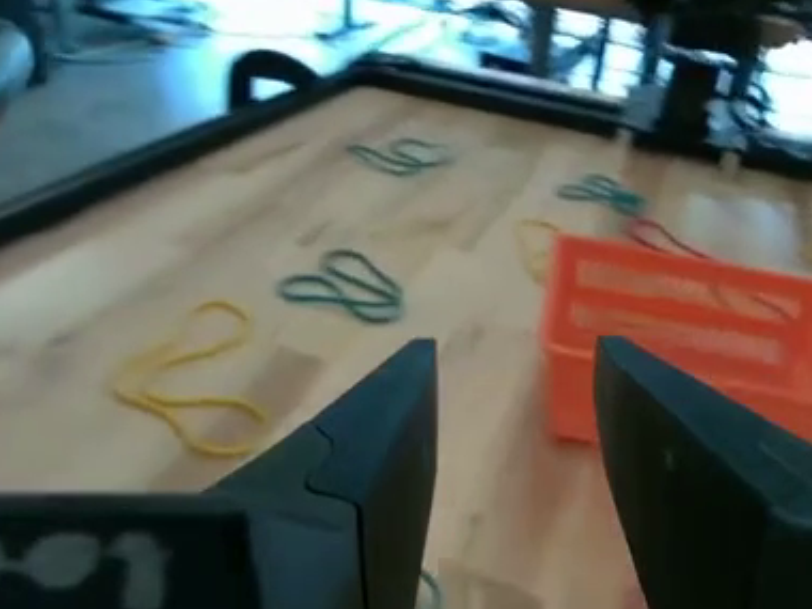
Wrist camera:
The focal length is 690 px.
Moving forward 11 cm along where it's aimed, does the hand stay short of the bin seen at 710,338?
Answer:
yep
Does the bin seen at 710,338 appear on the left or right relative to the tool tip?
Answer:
right
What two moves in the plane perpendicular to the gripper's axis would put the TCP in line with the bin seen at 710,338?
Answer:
12.9 cm to the right, then 12.3 cm down
